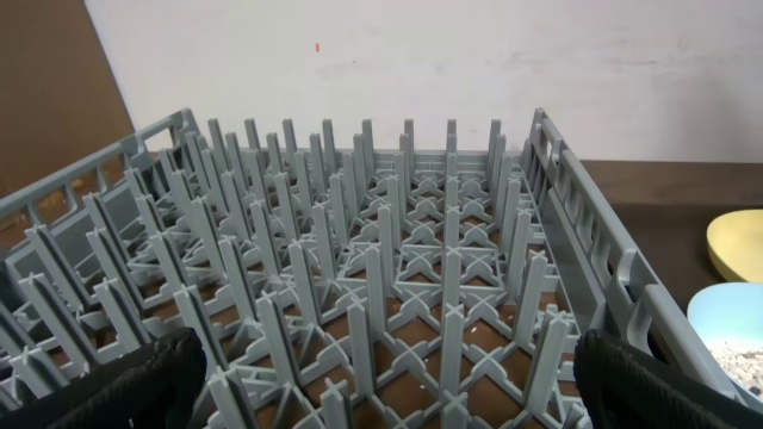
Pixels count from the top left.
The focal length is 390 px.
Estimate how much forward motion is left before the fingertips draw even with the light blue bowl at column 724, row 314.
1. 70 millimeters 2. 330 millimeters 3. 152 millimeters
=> 3.
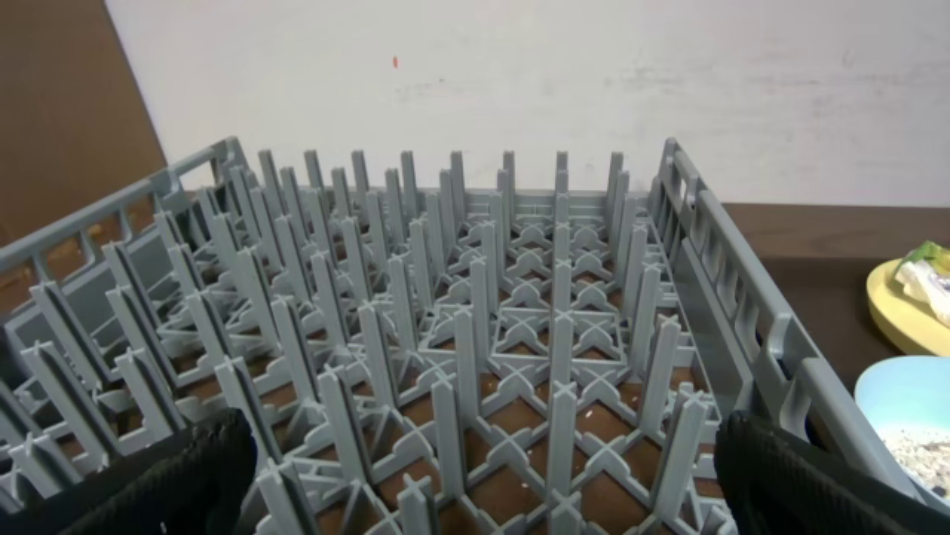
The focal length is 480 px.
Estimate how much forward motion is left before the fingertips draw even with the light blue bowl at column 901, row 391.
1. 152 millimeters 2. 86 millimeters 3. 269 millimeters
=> 1.
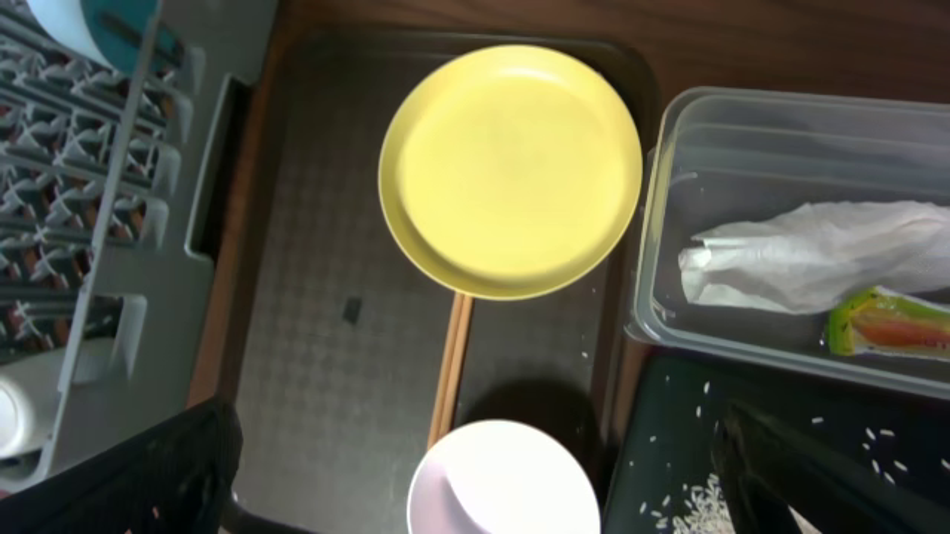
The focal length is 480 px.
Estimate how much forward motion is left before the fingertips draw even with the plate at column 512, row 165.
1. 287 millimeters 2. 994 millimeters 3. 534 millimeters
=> 1.
